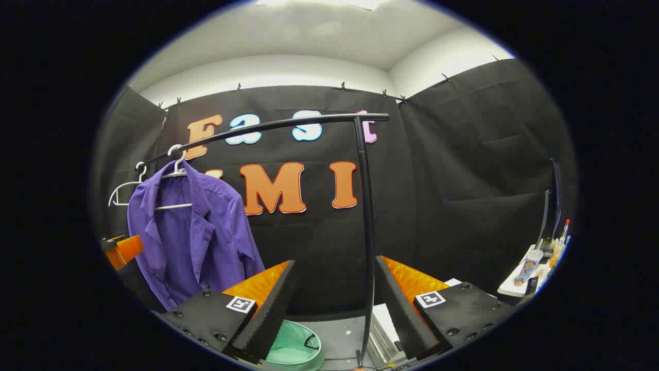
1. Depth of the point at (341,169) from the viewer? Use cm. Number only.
101.6
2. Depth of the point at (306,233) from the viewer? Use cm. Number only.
94.1
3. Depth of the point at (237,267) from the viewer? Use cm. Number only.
38.2
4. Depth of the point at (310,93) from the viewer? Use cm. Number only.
107.3
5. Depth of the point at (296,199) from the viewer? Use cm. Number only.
92.9
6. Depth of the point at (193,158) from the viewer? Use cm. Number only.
75.2
